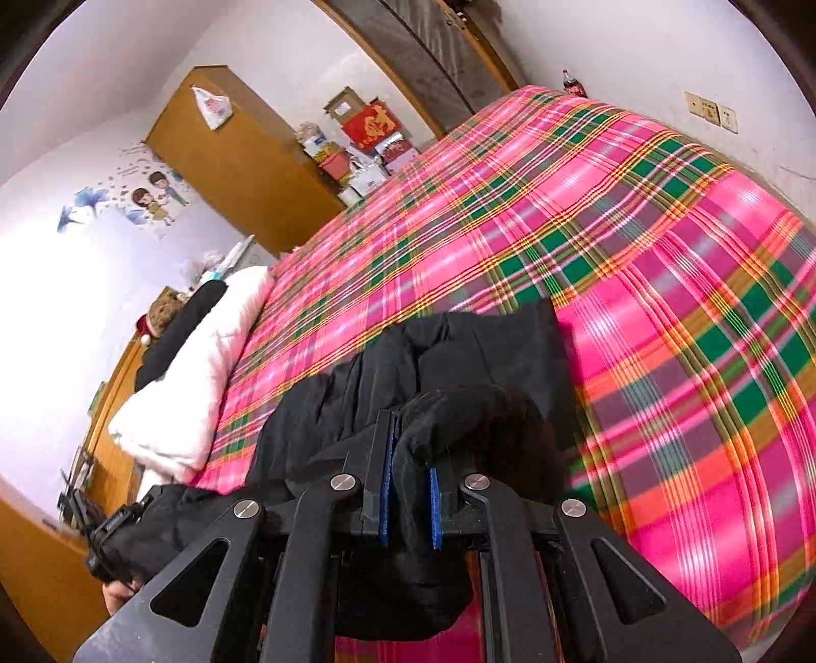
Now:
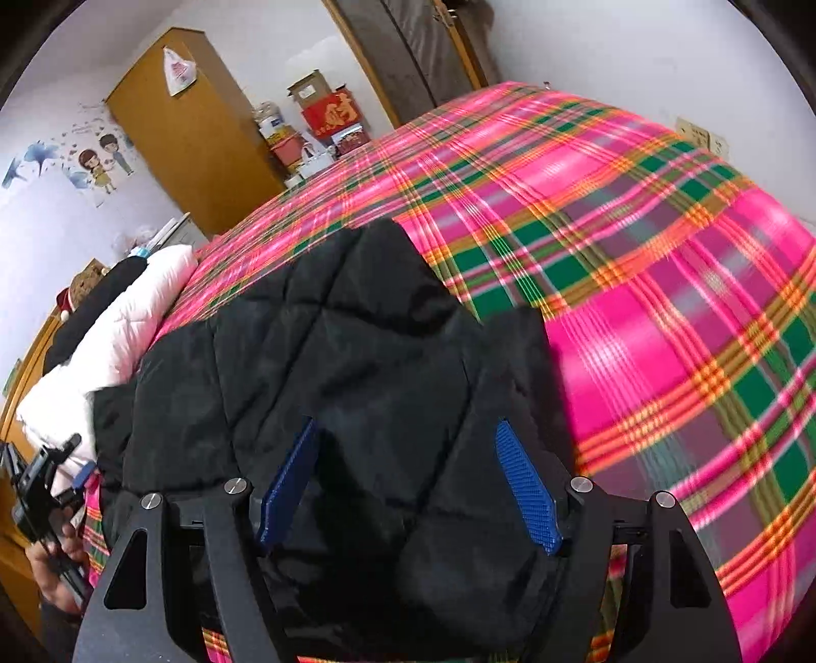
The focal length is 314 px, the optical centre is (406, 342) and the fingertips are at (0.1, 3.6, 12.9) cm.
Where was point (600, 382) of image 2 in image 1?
[597, 343]
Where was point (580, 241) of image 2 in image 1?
[587, 244]
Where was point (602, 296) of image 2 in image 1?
[601, 285]
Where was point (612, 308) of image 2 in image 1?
[608, 293]
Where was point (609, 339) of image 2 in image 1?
[604, 314]
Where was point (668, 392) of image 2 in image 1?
[644, 347]
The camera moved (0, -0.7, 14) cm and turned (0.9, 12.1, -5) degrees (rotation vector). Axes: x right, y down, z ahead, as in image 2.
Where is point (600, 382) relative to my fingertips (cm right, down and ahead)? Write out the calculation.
In image 1: (597, 343)
Lens distortion: too large to triangulate
Depth ~ 19.7 cm
Right of the camera ~ 14.2 cm
Down from the camera ~ 2.9 cm
From the fingertips = (right, down, depth) - fingertips = (14.2, 2.9, 19.7) - (0.1, 3.6, 12.9) = (14.1, -0.7, 6.8) cm
Is that point where the fingertips would close? no
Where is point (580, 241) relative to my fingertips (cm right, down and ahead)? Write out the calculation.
In image 1: (587, 244)
Lens distortion: too large to triangulate
Depth ~ 27.4 cm
Right of the camera ~ 17.8 cm
Down from the camera ~ -10.3 cm
From the fingertips = (right, down, depth) - fingertips = (17.8, -10.3, 27.4) - (0.1, 3.6, 12.9) = (17.7, -13.9, 14.5) cm
Is that point where the fingertips would close? no
